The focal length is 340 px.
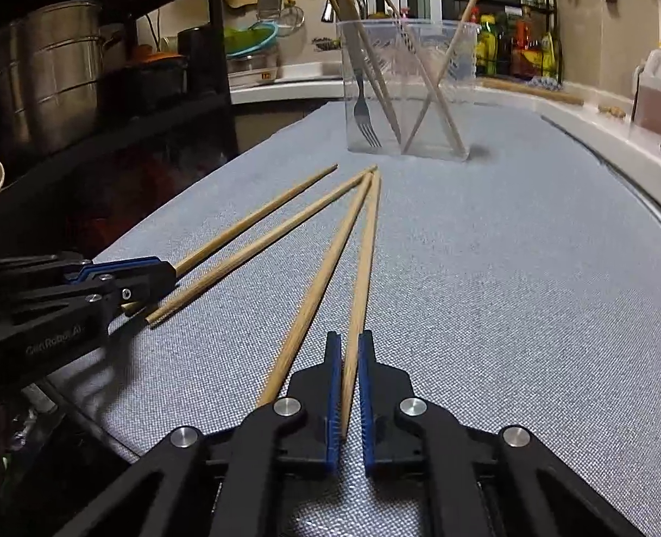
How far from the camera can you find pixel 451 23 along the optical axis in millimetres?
253

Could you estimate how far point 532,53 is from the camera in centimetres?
81.0

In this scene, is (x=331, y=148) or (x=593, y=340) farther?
(x=331, y=148)

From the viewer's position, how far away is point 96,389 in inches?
4.60

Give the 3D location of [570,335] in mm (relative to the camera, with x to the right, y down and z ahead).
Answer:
(112, 32, 124)

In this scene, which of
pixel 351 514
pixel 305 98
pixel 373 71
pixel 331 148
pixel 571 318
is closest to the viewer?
pixel 351 514

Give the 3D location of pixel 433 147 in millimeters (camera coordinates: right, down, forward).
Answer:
(114, -135, 341)

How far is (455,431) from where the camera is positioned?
68mm

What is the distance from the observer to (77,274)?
0.453ft

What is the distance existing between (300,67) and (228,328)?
1.416 m

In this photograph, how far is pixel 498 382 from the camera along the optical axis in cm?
11.2

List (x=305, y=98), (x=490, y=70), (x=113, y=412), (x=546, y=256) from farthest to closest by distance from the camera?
(x=490, y=70) > (x=305, y=98) > (x=546, y=256) > (x=113, y=412)

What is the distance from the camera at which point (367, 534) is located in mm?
74

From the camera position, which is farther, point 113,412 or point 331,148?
point 331,148

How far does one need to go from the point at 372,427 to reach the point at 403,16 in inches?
53.86

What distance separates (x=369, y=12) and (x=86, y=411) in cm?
156.8

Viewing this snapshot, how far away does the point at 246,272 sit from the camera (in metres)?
0.185

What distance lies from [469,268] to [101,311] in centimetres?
17.8

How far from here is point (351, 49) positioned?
30.2 cm

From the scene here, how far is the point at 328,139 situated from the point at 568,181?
0.999 feet

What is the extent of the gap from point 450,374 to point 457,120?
0.977ft

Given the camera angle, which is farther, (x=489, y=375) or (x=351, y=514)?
(x=489, y=375)

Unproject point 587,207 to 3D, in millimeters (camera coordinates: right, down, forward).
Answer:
(228, -54, 228)
